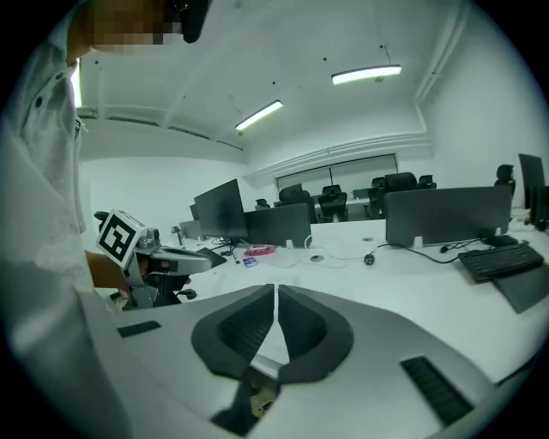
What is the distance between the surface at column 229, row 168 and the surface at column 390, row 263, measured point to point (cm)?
431.2
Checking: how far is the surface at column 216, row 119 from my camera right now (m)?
2.777
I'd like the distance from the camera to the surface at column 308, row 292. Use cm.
9.0
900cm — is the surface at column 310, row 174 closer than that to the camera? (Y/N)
Y
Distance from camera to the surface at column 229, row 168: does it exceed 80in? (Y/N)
Y
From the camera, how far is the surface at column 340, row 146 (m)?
2.643
